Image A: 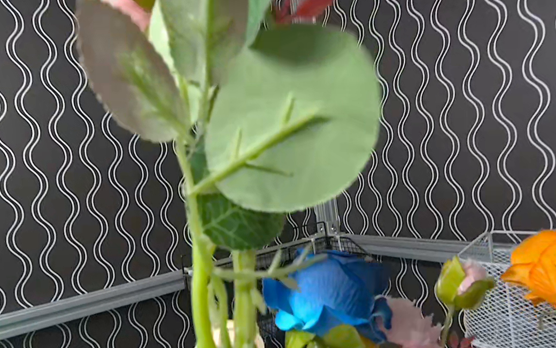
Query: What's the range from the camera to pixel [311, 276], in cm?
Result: Roughly 19cm
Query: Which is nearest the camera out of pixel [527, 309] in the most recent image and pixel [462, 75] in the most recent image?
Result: Pixel [527, 309] in the most recent image
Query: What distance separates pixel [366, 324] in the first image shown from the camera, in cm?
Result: Roughly 17cm
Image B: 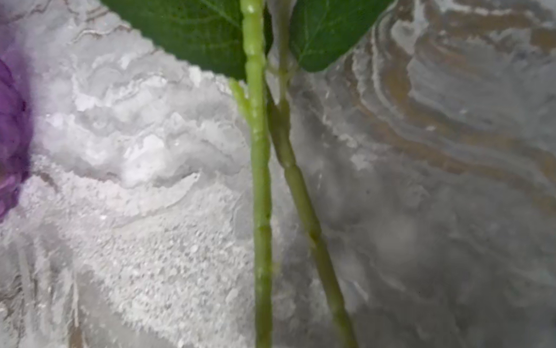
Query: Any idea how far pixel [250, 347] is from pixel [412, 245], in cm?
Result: Roughly 6cm
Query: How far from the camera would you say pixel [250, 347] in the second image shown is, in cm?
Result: Roughly 11cm
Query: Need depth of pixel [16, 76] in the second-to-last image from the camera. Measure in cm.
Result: Roughly 55cm
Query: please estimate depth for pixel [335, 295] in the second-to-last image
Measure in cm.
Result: Roughly 18cm
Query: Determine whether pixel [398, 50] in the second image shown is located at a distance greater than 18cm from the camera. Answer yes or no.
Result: No
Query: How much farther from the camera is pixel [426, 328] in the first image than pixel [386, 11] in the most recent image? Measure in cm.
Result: 11cm
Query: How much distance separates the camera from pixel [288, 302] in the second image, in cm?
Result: Roughly 11cm
